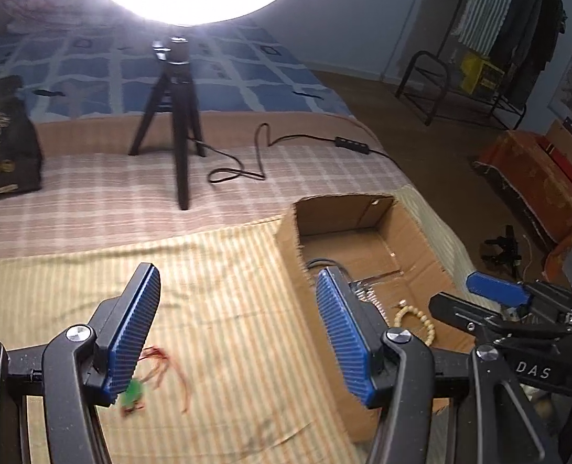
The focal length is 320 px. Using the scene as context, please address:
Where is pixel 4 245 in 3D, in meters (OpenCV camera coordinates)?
(-0.304, 0.027, 0.256)

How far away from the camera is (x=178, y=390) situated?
0.247 meters

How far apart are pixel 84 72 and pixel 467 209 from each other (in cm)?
146.5

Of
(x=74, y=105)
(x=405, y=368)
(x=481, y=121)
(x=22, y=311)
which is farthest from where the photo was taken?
(x=481, y=121)

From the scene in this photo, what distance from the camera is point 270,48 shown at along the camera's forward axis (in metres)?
0.942

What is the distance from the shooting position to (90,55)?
0.596 metres

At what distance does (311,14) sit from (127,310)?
73.46 inches

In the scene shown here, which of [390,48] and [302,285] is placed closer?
[302,285]

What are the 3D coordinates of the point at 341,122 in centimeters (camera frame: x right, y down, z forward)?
(12.2, -22.9, 65.7)

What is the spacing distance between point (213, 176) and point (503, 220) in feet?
4.865

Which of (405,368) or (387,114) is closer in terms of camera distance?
(405,368)

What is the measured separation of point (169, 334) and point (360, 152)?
46.9 centimetres

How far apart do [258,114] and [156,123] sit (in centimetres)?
19.6

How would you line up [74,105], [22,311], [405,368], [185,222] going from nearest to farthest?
[405,368] < [22,311] < [185,222] < [74,105]

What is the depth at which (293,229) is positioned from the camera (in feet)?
1.070

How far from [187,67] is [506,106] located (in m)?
3.167

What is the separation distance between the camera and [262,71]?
777mm

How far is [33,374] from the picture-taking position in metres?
0.058

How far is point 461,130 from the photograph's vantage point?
75.43 inches

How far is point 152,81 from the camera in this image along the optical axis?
0.594m

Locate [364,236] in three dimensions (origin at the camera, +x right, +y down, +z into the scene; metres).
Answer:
(0.106, 0.008, 0.432)

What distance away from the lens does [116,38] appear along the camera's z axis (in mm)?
704

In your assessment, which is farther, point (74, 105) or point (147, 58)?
point (147, 58)
